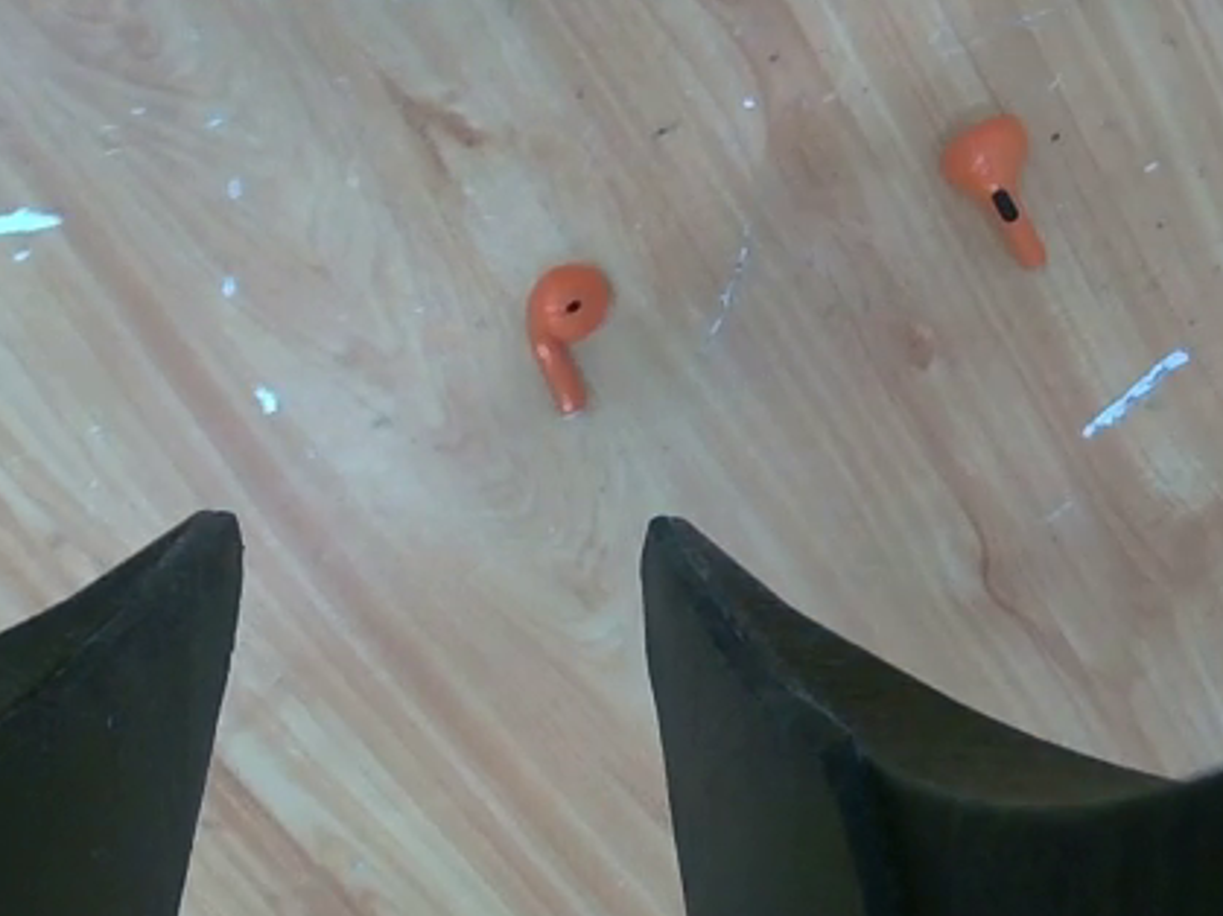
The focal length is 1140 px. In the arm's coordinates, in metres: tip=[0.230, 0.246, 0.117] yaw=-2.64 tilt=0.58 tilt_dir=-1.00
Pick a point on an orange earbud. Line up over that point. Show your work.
Orange earbud: pixel (570, 301)
Where the gripper would land: (479, 355)
Offset right in the image ≈ 0.018 m
Offset up in the image ≈ 0.014 m
Image right, in the arm's axes = (cos(yaw), sin(yaw)) = (cos(-2.64), sin(-2.64)) = (-0.877, -0.481)
Image up, in the arm's axes = (-sin(yaw), cos(yaw)) = (0.481, -0.877)
Move = offset right × image right + offset up × image up = 0.018 × (-0.877, -0.481) + 0.014 × (0.481, -0.877) = (-0.009, -0.021) m
Goal = tip + move = (0.230, 0.246) + (-0.009, -0.021) = (0.221, 0.225) m
Length of the move = √((-0.009)² + (-0.021)²) = 0.023 m
Lined up before moving (within 0.02 m)? 0.023 ≥ 0.02, so no
